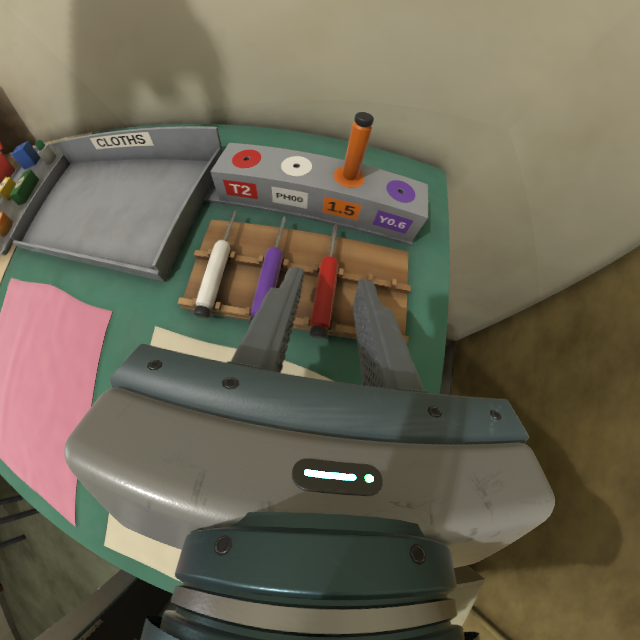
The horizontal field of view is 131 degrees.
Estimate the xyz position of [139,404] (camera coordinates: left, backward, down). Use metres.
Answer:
(0.044, -0.056, 0.021)

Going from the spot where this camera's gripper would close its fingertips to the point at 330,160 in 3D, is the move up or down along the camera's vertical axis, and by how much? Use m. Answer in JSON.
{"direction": "up", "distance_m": 0.135}

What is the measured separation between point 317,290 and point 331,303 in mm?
16

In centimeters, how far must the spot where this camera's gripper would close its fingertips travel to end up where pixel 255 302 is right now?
6.2

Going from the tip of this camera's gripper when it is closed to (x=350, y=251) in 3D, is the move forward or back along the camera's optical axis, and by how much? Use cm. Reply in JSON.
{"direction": "forward", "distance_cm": 6.2}

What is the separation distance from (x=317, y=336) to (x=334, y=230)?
0.103 meters

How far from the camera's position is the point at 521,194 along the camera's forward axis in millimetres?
326

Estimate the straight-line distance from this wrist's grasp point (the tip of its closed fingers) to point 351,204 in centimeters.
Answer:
9.7

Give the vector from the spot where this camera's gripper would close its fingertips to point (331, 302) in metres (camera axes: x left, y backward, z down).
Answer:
(-0.003, -0.023, 0.009)

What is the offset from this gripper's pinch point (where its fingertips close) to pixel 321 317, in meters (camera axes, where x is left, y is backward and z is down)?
(0.006, -0.015, 0.022)

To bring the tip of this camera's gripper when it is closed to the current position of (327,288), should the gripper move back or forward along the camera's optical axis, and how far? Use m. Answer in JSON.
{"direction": "forward", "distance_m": 0.023}

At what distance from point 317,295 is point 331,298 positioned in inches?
0.46

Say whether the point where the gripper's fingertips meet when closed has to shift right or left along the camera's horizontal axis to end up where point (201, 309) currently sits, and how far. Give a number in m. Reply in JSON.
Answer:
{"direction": "left", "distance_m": 0.104}

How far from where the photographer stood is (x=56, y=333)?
0.219 m

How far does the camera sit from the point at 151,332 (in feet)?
0.769

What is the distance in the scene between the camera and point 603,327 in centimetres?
35.9

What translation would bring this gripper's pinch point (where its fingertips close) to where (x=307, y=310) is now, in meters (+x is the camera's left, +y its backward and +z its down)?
(0.018, -0.041, 0.015)

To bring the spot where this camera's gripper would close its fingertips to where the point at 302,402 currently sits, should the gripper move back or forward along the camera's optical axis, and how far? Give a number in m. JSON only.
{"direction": "back", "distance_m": 0.136}

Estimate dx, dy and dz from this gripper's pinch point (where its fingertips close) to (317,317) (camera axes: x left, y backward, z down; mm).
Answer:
(9, -16, 22)

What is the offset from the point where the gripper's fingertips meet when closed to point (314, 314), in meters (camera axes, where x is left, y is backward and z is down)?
(0.011, -0.018, 0.019)
